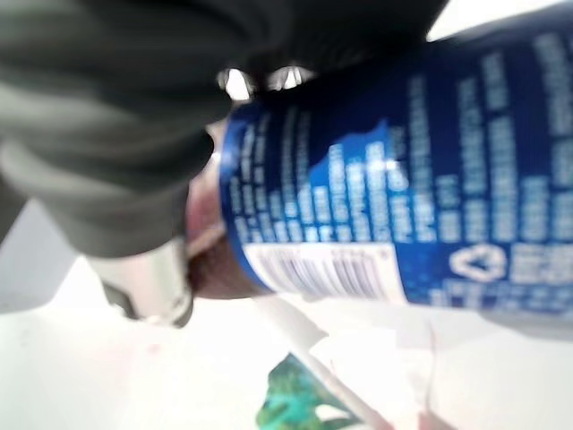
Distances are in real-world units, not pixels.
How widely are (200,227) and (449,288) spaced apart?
65mm

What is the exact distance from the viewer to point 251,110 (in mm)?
76

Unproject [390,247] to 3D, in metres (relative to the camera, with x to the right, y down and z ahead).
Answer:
(0.025, 0.004, 0.060)

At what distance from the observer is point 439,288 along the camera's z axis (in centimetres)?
6.1

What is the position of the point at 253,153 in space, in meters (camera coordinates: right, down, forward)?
(-0.005, -0.019, 0.071)

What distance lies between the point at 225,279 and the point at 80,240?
4.3 centimetres

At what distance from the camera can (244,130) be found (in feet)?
0.24

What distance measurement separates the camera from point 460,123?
51 mm

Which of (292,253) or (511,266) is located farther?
(292,253)

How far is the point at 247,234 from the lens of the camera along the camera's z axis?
0.256 feet

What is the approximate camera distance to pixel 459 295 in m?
0.06

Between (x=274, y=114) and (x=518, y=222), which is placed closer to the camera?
(x=518, y=222)

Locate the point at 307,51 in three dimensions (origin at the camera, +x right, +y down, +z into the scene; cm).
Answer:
(0.8, -4.1, 6.6)

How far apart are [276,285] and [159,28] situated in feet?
0.22

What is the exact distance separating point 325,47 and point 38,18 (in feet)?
0.17

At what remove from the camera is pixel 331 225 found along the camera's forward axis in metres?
0.07

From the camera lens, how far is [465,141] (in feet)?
0.16

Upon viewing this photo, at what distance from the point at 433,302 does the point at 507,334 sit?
0.15 meters

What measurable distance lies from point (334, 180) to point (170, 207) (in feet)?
0.12

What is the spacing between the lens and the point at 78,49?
0.122 feet
